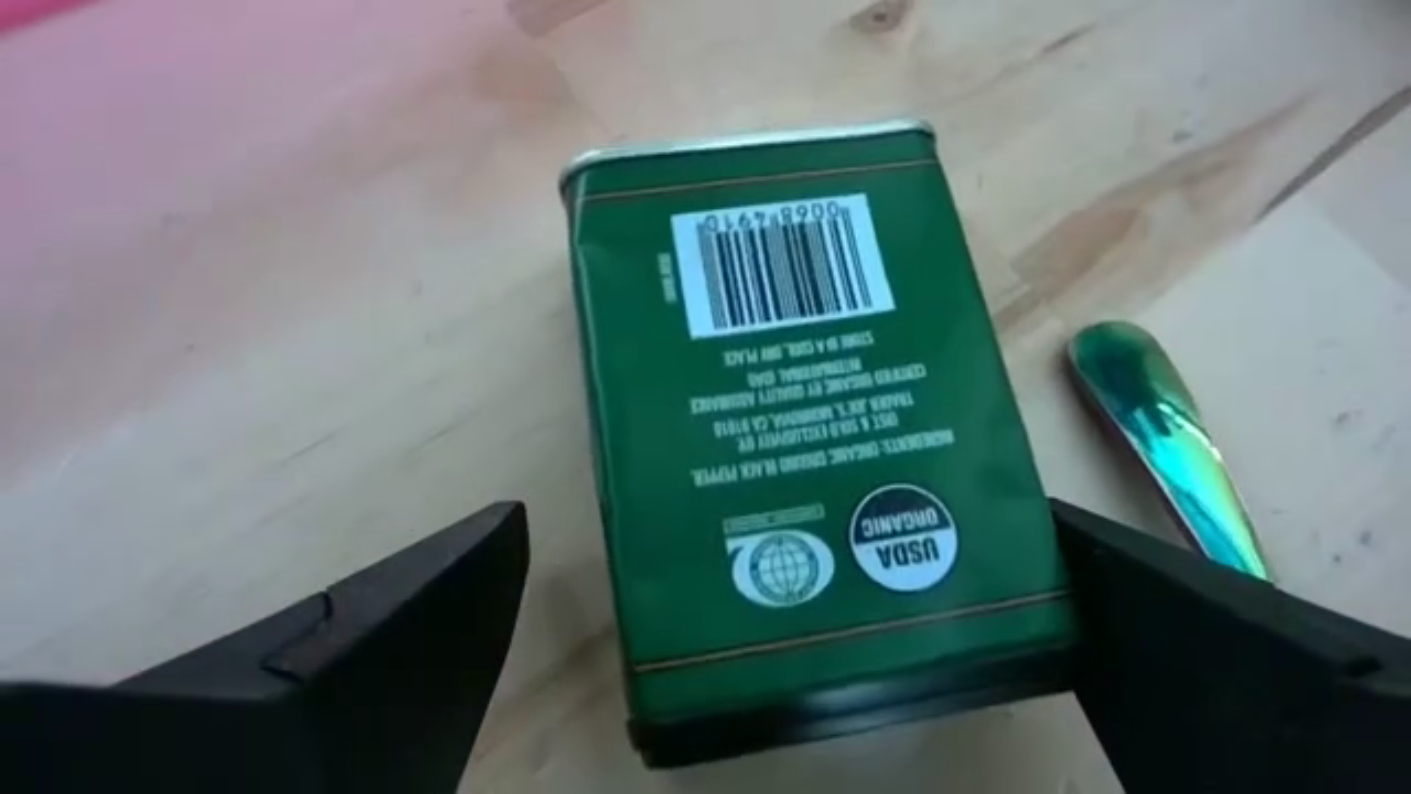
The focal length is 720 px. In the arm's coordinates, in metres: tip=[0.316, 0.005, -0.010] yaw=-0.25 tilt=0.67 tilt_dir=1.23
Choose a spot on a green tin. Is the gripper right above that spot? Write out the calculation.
Green tin: at (841, 583)
Spot straight below the gripper: (777, 527)
Error right in the image ≈ 0.003 m
Error up in the image ≈ -0.011 m
Image right, in the arm's axes = (cos(yaw), sin(yaw)) = (cos(-0.25), sin(-0.25)) = (0.969, -0.247)
Image up, in the arm's axes = (-sin(yaw), cos(yaw)) = (0.247, 0.969)
Move = error right × image right + error up × image up = 0.003 × (0.969, -0.247) + (-0.011) × (0.247, 0.969) = (0.000, -0.011) m
Goal = tip + move = (0.316, 0.005) + (0.000, -0.011) = (0.316, -0.006) m
Distance to move = √(0.000² + (-0.011)²) = 0.011 m
Lined up (within 0.02 m)? 0.011 < 0.02, so yes
